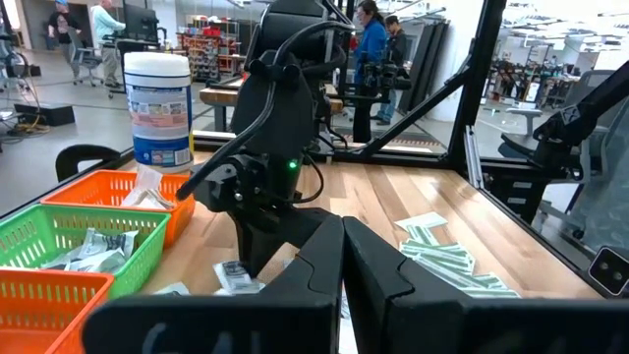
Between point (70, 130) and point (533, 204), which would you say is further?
point (70, 130)

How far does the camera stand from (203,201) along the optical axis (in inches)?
11.37

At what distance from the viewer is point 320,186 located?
56.4 cm

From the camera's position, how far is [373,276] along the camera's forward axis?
0.221 feet

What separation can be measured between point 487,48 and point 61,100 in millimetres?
5087

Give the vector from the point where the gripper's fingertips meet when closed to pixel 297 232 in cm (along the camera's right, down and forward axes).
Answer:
(-2.9, 2.9, 18.4)

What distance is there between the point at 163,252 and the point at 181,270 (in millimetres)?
46

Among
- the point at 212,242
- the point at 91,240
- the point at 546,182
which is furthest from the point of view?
the point at 546,182

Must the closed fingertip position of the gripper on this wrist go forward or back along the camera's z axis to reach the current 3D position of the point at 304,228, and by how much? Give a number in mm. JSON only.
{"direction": "forward", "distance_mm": 186}

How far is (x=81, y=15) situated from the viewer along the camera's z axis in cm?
447.7

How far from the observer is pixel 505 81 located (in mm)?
3852

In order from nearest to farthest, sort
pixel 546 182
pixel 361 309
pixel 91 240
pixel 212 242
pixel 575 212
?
pixel 361 309 → pixel 91 240 → pixel 212 242 → pixel 546 182 → pixel 575 212

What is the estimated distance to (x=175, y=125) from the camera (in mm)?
593

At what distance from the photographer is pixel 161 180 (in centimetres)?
47.4

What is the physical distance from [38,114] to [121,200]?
4171 mm

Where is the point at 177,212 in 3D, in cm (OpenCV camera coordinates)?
(-17.7, 4.1, 40.2)

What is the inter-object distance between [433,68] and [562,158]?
4012 mm

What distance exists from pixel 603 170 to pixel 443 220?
1792 millimetres

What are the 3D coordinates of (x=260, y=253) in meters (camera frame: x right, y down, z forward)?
(-0.059, 0.076, 0.331)

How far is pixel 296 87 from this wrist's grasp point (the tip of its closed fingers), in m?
0.167

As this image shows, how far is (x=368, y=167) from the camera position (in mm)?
750

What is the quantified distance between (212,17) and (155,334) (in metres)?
4.854

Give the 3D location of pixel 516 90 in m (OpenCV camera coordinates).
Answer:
(2.419, -1.086, 3.831)

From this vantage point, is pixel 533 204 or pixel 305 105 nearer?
pixel 305 105

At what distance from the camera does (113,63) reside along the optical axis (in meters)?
4.523

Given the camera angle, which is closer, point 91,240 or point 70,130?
point 91,240

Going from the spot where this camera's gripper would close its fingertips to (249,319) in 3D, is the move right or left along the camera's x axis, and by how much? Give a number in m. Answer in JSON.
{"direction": "left", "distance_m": 0.017}
